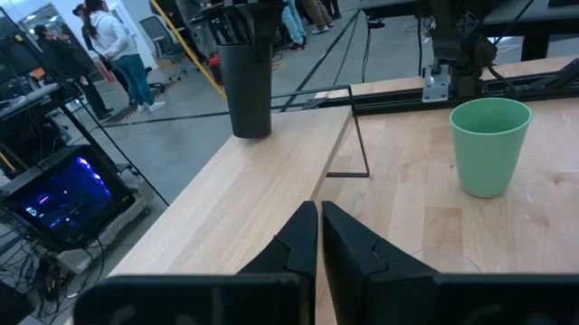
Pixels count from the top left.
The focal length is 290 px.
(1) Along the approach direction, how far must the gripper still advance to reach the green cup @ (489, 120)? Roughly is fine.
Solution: Measured along the approach axis, the fingertips are short of the green cup @ (489, 120) by 30 cm.
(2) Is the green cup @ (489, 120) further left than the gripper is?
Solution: No
